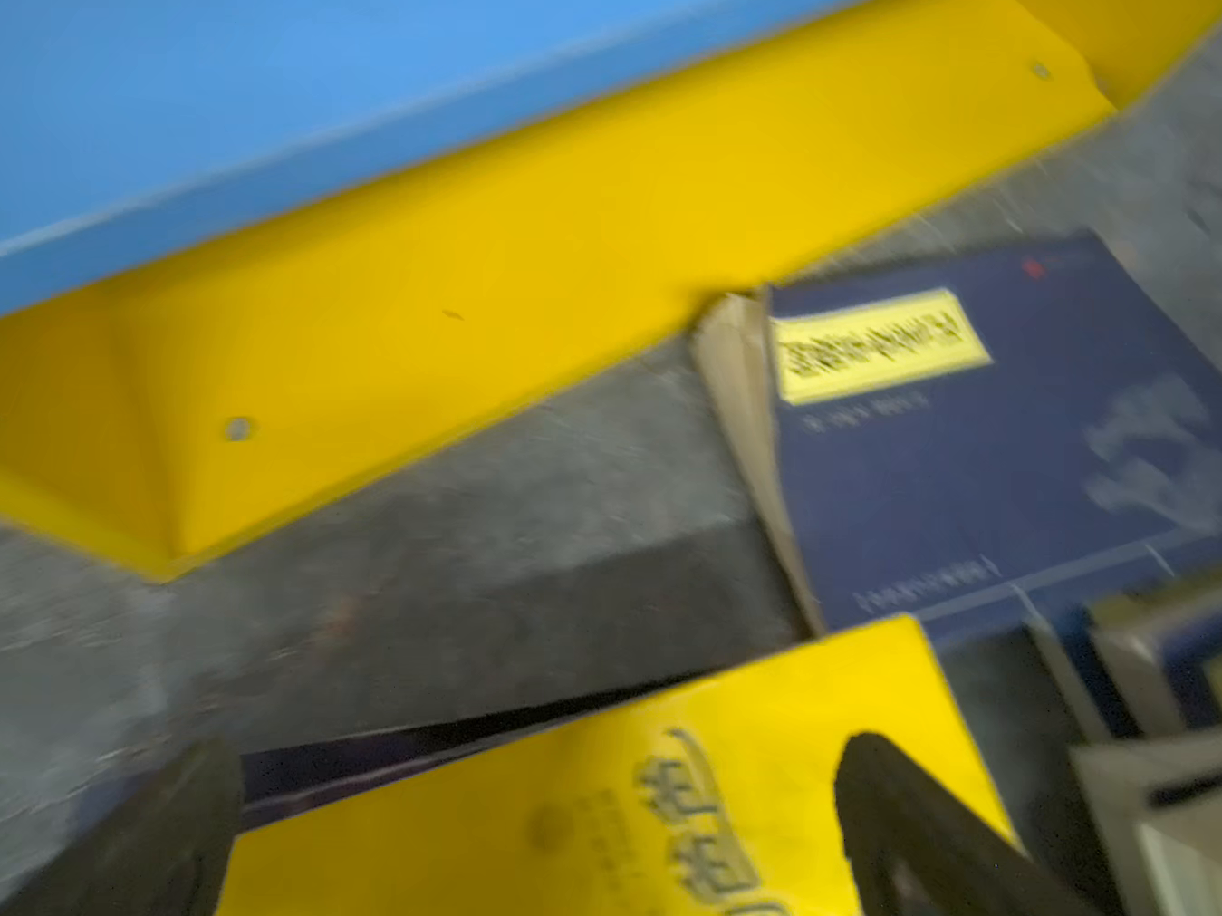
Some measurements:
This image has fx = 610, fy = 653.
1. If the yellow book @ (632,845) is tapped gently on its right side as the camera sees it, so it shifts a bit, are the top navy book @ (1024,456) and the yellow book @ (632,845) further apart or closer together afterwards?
further apart
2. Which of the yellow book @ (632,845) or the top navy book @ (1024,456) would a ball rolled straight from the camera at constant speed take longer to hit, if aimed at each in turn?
the top navy book
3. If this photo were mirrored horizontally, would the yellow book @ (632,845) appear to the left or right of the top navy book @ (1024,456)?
right
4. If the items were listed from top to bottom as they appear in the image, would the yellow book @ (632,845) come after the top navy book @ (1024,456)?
yes
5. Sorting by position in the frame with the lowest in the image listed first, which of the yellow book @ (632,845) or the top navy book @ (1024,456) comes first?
the yellow book
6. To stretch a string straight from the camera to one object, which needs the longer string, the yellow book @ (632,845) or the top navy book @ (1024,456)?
the top navy book
